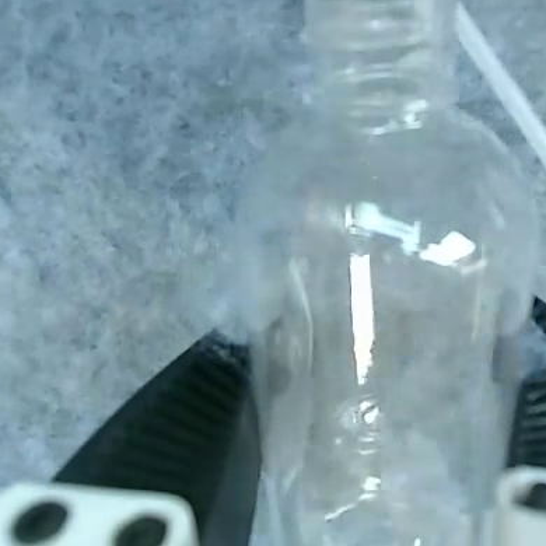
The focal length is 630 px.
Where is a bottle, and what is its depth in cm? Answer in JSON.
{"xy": [388, 213], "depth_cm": 12.7}
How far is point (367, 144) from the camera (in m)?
0.127
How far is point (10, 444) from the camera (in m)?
0.166
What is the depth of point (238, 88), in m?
0.116
